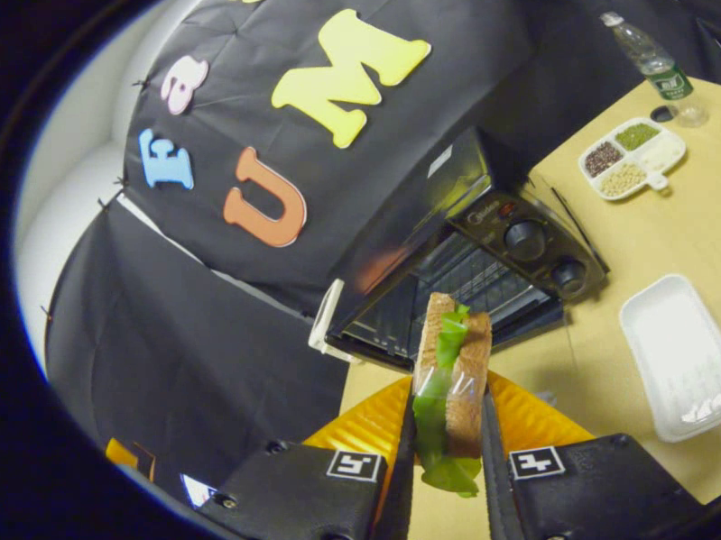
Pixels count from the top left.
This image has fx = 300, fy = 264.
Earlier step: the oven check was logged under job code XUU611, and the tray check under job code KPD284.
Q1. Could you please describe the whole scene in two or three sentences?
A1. A gripper with orange and black fingers holds a sandwich with green leaves above a light wooden surface. A black toaster oven stands open, with a white tray, a divided dish and a plastic bottle elsewhere on the surface. Dark fabric hangs behind, decorated with colourful letters.

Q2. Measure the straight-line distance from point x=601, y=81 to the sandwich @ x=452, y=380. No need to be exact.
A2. About 682 mm

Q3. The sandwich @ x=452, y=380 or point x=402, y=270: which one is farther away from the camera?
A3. Point x=402, y=270

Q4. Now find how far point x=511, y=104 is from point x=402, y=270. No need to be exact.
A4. About 484 mm

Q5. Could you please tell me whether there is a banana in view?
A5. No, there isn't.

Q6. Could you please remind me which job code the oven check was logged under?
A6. The oven check was logged under job code XUU611.

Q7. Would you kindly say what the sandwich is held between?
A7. The gripper's two fingers.

